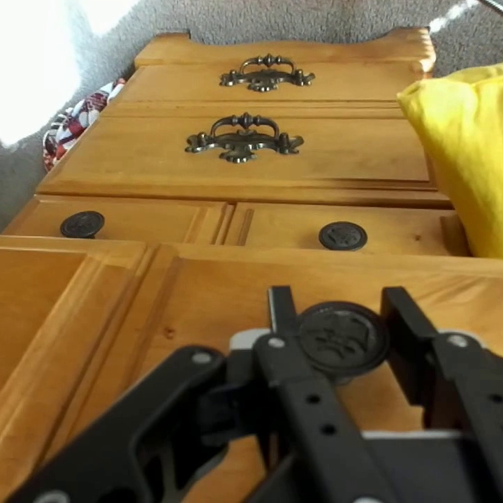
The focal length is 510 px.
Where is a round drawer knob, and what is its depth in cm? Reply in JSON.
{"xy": [343, 235], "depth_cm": 33.3}
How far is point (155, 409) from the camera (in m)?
0.101
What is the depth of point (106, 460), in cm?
8.8
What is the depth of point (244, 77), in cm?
58.5
